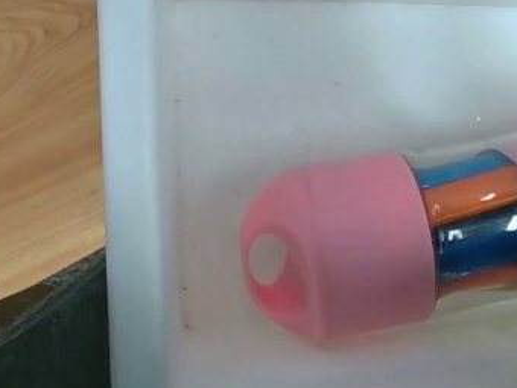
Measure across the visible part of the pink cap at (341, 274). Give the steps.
Real size ≈ 3.7 cm
Edges: (321, 165), (352, 334)
Apparent size = √((352 - 321)² + (334 - 165)²) = 172 px
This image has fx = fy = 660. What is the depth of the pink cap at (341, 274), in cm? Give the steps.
Depth = focal length × real size / apparent size = 660 × 3.7 / 172 = 14.2 cm
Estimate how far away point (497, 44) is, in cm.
17.8
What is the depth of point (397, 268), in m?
0.139
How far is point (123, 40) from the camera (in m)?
0.120
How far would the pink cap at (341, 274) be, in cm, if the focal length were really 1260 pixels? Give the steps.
Depth = focal length × real size / apparent size = 1260 × 3.7 / 172 = 27.1 cm
